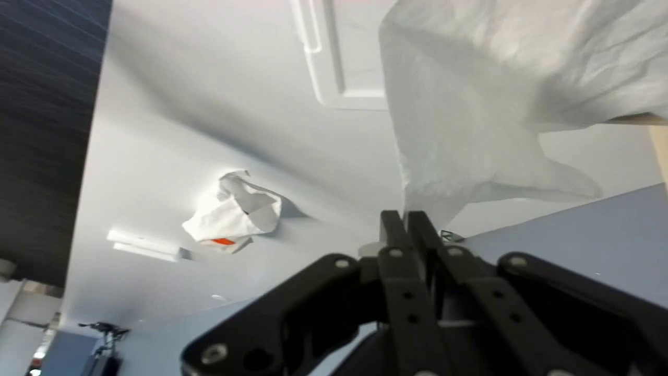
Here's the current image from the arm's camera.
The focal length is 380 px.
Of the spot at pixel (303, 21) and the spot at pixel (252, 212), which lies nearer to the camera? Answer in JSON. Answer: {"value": "spot at pixel (303, 21)"}
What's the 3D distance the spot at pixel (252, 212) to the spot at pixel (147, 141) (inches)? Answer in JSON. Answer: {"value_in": 9.6}
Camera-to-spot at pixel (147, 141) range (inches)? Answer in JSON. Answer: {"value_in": 28.5}
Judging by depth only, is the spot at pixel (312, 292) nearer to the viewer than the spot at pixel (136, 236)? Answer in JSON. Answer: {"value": true}
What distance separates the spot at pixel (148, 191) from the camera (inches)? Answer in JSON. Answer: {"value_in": 36.6}
